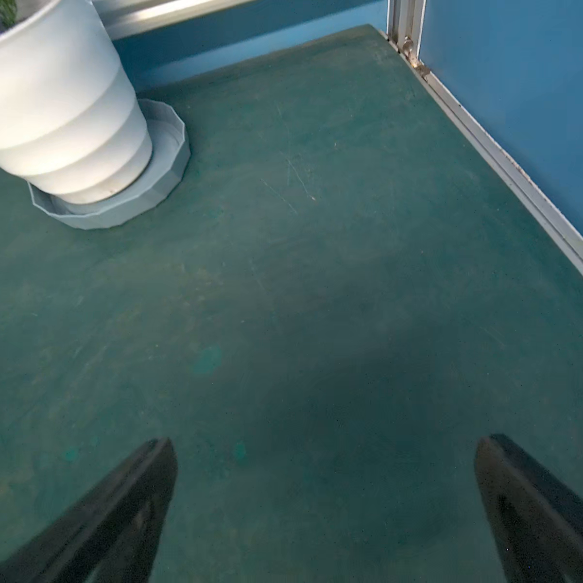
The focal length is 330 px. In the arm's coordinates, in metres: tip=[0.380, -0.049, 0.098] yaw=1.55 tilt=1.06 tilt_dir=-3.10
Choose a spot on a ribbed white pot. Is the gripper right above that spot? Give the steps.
Ribbed white pot: pixel (34, 98)
Spot straight below the gripper: (341, 494)
Offset right in the picture ≈ -0.177 m
Offset up in the picture ≈ 0.184 m
Picture right, in the arm's axes = (cos(yaw), sin(yaw)) = (cos(1.55), sin(1.55)) = (0.021, 1.000)
Picture up, in the arm's axes = (-sin(yaw), cos(yaw)) = (-1.000, 0.021)
Move = offset right × picture right + offset up × picture up = -0.177 × (0.021, 1.000) + 0.184 × (-1.000, 0.021) = (-0.188, -0.173) m
New position = tip + move = (0.380, -0.049) + (-0.188, -0.173) = (0.192, -0.222) m
Distance to move = √((-0.188)² + (-0.173)²) = 0.255 m
Lined up (within 0.02 m)? 0.255 ≥ 0.02, so no
